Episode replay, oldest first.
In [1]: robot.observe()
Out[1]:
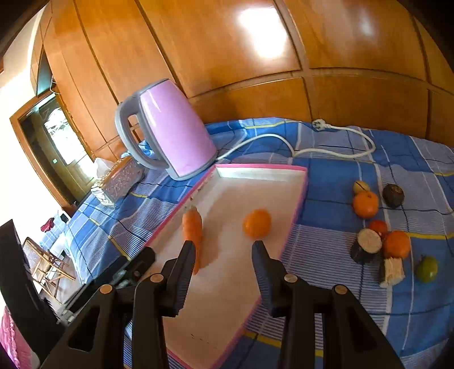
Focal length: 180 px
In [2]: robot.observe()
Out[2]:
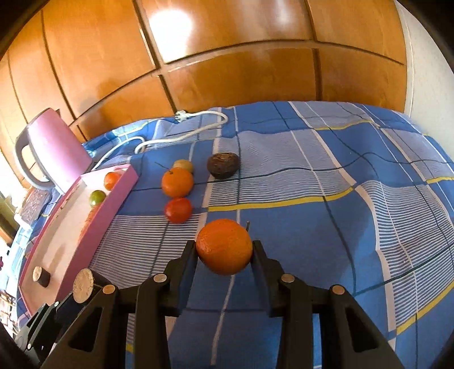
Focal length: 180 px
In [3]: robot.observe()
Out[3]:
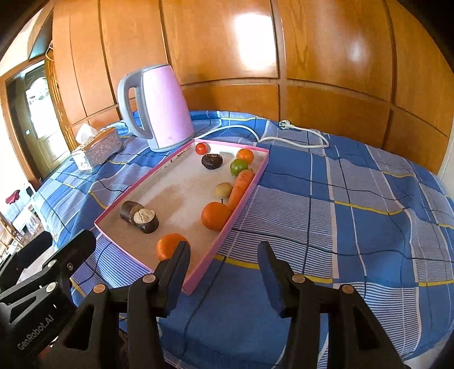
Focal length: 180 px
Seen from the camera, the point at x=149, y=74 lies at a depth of 0.319 m.
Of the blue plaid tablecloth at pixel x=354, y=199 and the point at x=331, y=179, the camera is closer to the blue plaid tablecloth at pixel x=354, y=199.
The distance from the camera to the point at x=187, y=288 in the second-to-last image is 0.083 m.
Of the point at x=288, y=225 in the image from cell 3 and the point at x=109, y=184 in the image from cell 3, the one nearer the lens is the point at x=288, y=225 in the image from cell 3.
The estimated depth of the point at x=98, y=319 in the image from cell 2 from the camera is 0.047 m.
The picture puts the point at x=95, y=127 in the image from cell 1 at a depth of 0.849 m.
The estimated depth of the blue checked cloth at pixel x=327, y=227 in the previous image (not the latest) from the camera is 0.137 m.
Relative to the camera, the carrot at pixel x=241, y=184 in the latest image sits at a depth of 0.262 m.
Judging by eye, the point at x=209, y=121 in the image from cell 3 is 0.566 m from the camera.
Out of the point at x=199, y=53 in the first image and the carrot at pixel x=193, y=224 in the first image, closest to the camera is the carrot at pixel x=193, y=224 in the first image.
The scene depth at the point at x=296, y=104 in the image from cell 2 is 0.331 m.
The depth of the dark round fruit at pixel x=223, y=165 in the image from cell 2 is 0.213 m.
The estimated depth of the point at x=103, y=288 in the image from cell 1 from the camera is 0.061 m.
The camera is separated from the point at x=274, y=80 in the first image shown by 0.365 m.
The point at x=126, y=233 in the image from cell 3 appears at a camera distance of 0.239 m.
